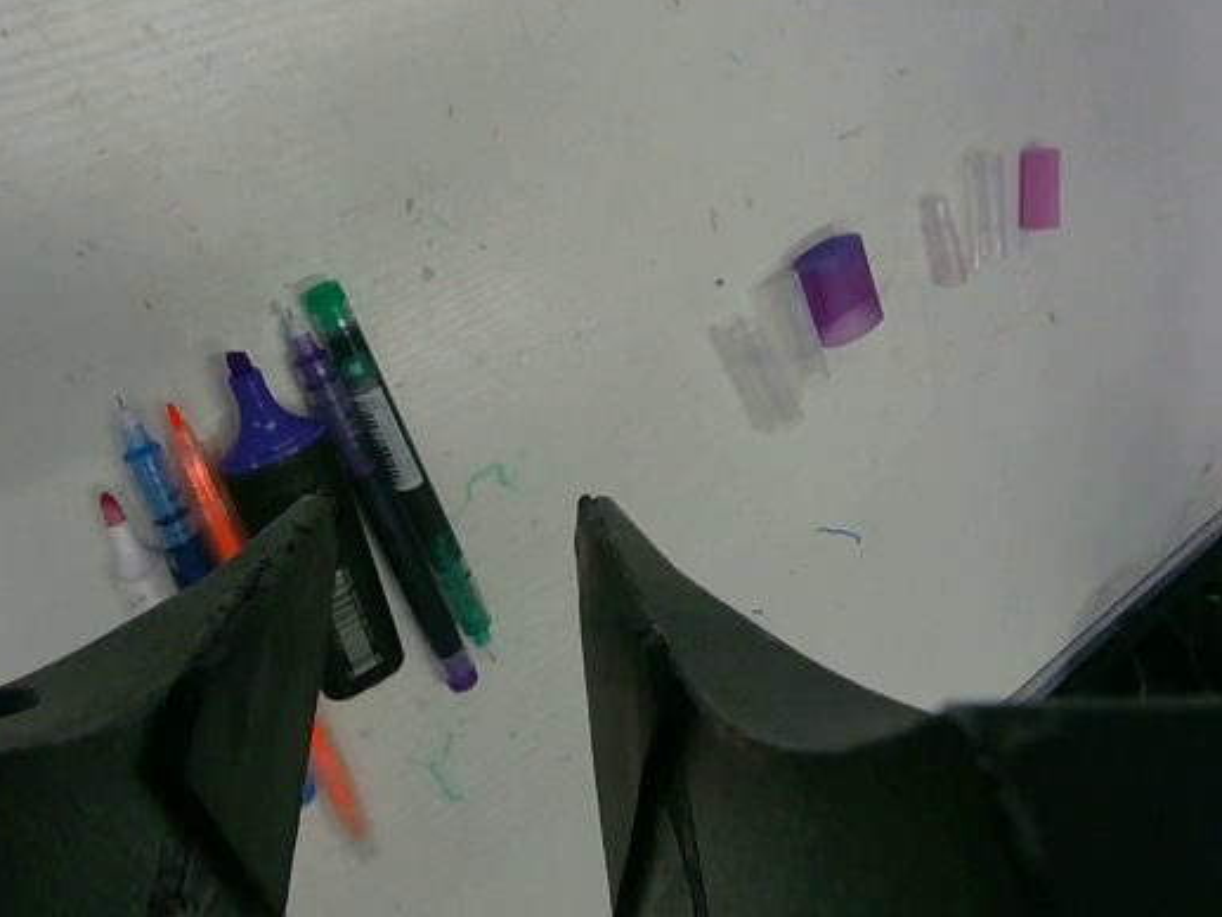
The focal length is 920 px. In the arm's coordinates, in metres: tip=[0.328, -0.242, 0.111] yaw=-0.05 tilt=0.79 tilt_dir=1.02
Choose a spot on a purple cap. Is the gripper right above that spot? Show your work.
Purple cap: at (833, 272)
Where the gripper would land: (318, 396)
Error right in the picture ≈ 0.170 m
Error up in the picture ≈ 0.027 m
Picture right, in the arm's axes = (cos(yaw), sin(yaw)) = (cos(-0.05), sin(-0.05)) = (0.999, -0.050)
Picture up, in the arm's axes = (-sin(yaw), cos(yaw)) = (0.050, 0.999)
Move = error right · picture right + error up · picture up = 0.170 · (0.999, -0.050) + 0.027 · (0.050, 0.999) = (0.171, 0.018) m
Target = tip + move = (0.328, -0.242) + (0.171, 0.018) = (0.499, -0.224) m
Distance to move = √(0.171² + 0.018²) = 0.172 m
Lined up (within 0.02 m)? 0.172 ≥ 0.02, so no
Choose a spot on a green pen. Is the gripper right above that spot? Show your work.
Green pen: at (325, 301)
Where the gripper would land: (318, 396)
Error right in the picture ≈ 0.003 m
Error up in the picture ≈ 0.024 m
Picture right, in the arm's axes = (cos(yaw), sin(yaw)) = (cos(-0.05), sin(-0.05)) = (0.999, -0.050)
Picture up, in the arm's axes = (-sin(yaw), cos(yaw)) = (0.050, 0.999)
Move = error right · picture right + error up · picture up = 0.003 · (0.999, -0.050) + 0.024 · (0.050, 0.999) = (0.004, 0.024) m
Target = tip + move = (0.328, -0.242) + (0.004, 0.024) = (0.332, -0.218) m
Distance to move = √(0.004² + 0.024²) = 0.024 m
Lined up (within 0.02 m)? 0.024 ≥ 0.02, so no
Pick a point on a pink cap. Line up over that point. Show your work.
Pink cap: at (1038, 161)
Where the gripper would land: (318, 396)
Error right in the picture ≈ 0.282 m
Error up in the picture ≈ 0.066 m
Picture right, in the arm's axes = (cos(yaw), sin(yaw)) = (cos(-0.05), sin(-0.05)) = (0.999, -0.050)
Picture up, in the arm's axes = (-sin(yaw), cos(yaw)) = (0.050, 0.999)
Move = error right · picture right + error up · picture up = 0.282 · (0.999, -0.050) + 0.066 · (0.050, 0.999) = (0.285, 0.052) m
Target = tip + move = (0.328, -0.242) + (0.285, 0.052) = (0.613, -0.190) m
Distance to move = √(0.285² + 0.052²) = 0.290 m
Lined up to begin with (within 0.02 m)? 0.290 ≥ 0.02, so no
